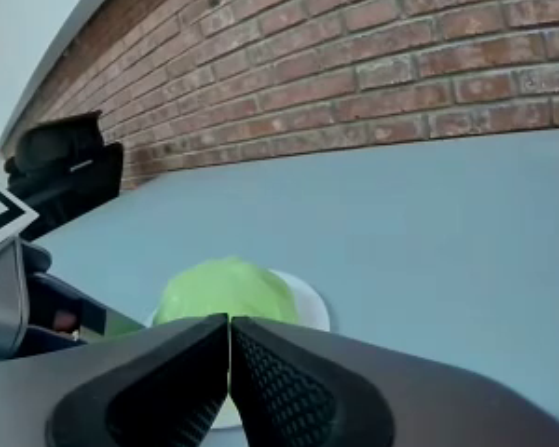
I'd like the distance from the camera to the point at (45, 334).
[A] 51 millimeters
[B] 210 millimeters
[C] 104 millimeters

C

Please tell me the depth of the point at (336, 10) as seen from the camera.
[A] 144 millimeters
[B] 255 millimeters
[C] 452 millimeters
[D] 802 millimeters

C

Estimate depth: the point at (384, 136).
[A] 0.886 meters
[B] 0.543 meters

B

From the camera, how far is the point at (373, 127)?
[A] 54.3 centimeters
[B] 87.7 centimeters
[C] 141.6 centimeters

A

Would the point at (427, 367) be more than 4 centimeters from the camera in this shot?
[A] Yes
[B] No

A

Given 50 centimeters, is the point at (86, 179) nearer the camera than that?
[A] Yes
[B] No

B

